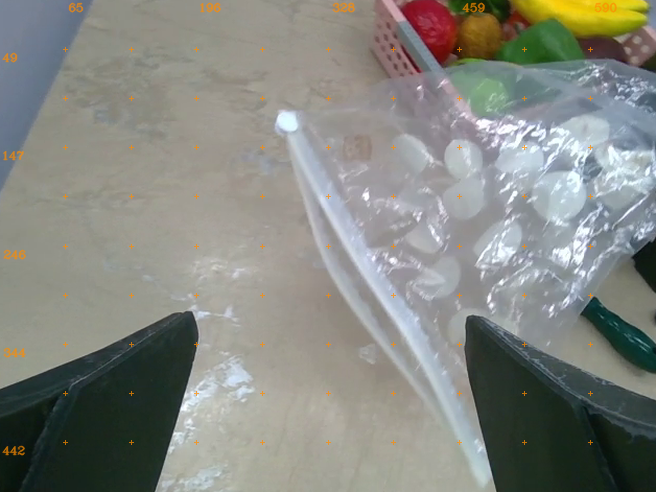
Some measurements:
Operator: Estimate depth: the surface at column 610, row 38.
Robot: about 19.0 in
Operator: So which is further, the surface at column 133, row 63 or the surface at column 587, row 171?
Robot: the surface at column 133, row 63
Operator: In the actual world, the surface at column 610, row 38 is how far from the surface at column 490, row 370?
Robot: about 20.7 in
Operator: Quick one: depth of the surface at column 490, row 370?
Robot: about 4.6 in
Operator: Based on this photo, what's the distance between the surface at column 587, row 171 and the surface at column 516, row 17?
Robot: about 14.4 in
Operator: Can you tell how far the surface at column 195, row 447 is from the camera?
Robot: about 13.5 in
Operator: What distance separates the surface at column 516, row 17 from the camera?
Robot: about 20.7 in
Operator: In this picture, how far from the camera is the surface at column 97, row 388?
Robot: about 3.6 in
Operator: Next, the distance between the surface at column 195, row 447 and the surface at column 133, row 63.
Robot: about 15.4 in
